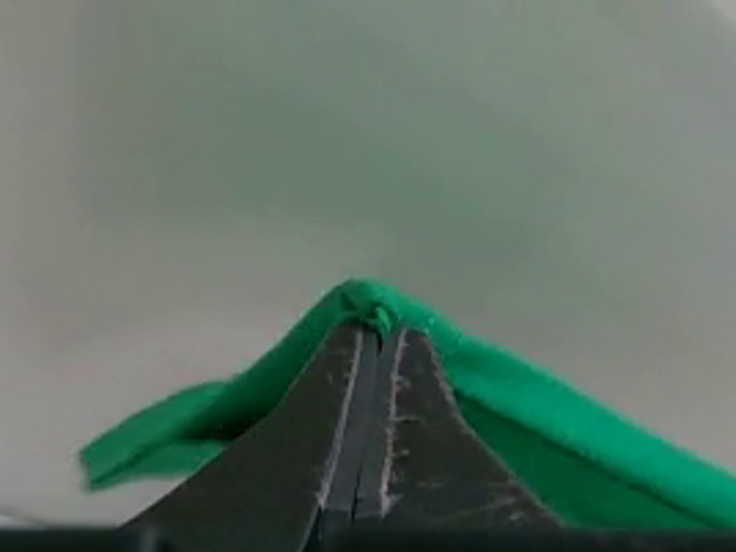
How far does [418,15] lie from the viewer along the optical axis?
19.89 inches

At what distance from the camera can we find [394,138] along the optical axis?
0.556m

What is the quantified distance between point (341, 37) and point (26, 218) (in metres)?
0.188

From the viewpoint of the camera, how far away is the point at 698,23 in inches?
21.12

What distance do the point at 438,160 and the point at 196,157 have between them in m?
0.126

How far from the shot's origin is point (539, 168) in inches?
23.16

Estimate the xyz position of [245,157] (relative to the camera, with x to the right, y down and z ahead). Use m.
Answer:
(-0.061, -0.060, 0.550)

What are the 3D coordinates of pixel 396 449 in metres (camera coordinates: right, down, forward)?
(0.003, 0.016, 0.099)

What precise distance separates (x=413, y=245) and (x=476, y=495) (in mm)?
527

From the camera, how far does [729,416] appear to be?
31.17 inches

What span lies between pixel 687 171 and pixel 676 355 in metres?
0.168

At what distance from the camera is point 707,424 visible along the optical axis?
2.603ft

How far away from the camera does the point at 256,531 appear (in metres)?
0.080

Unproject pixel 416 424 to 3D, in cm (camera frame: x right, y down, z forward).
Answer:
(0.5, 1.4, 10.5)

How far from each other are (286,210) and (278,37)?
0.108m

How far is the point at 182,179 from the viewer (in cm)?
55.3

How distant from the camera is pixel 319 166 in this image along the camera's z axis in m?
0.562

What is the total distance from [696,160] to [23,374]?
406mm
